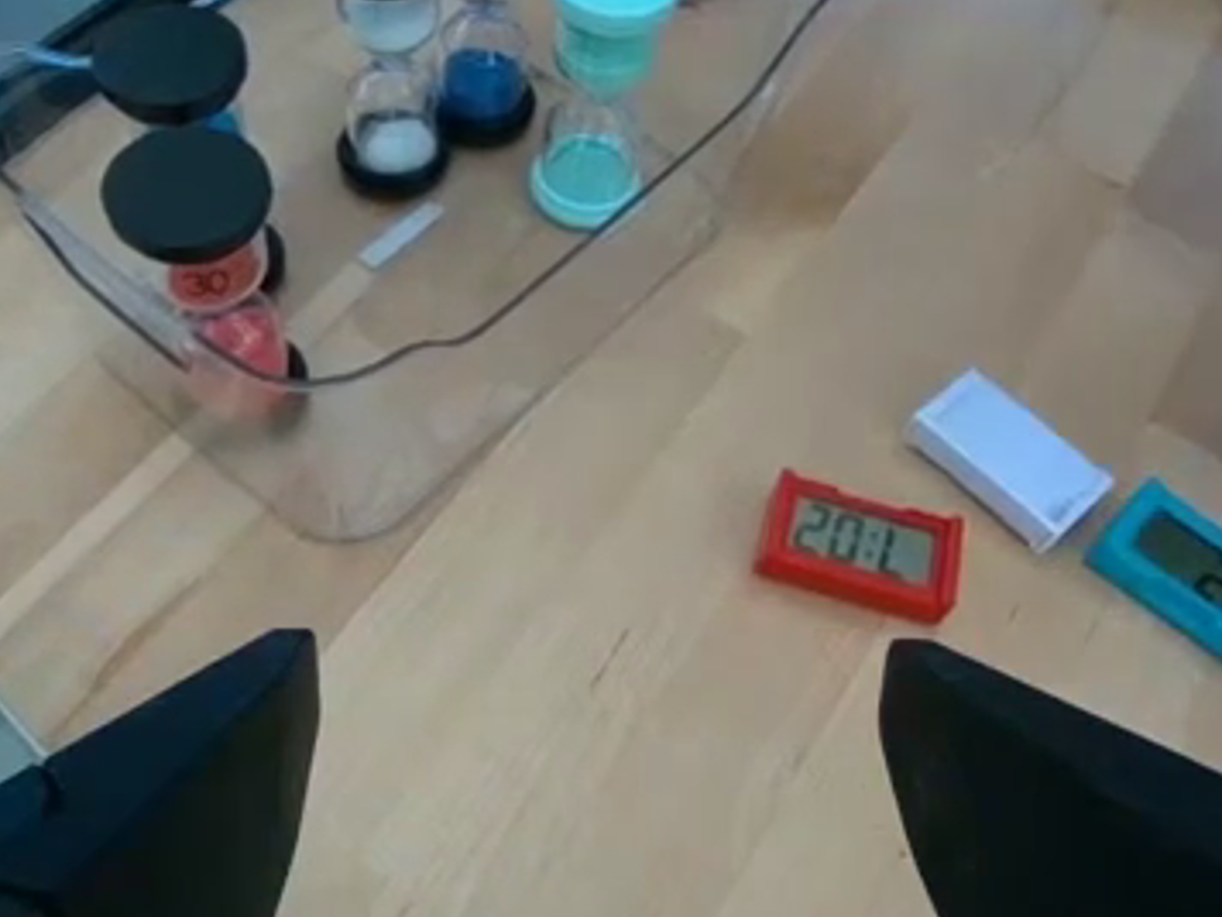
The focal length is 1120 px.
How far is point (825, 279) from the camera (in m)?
0.438
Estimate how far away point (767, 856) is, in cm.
32.4
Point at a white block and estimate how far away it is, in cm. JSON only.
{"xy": [1007, 458], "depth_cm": 38.0}
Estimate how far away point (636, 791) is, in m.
0.332
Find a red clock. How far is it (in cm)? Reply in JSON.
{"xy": [859, 547], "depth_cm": 36.5}
